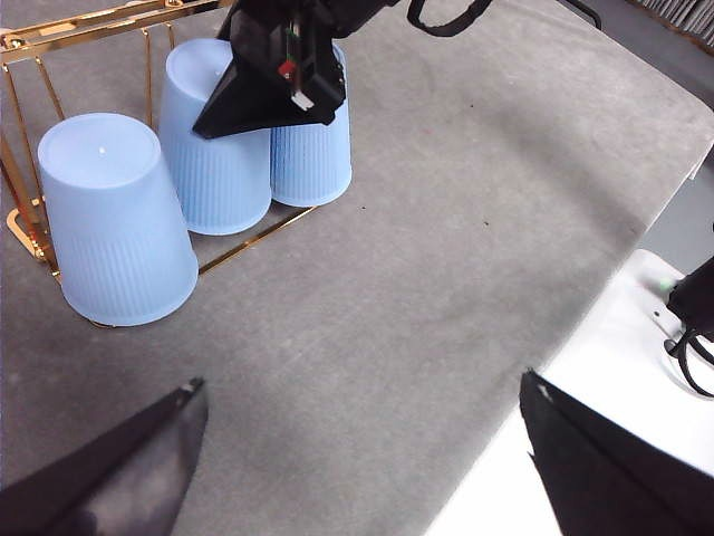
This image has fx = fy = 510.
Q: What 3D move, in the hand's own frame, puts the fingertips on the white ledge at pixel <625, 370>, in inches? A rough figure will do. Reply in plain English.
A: The hand-frame displacement from the fingertips to the white ledge at pixel <625, 370> is 9 in right, 7 in down and 11 in forward.
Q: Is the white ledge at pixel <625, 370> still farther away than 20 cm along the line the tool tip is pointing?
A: Yes.
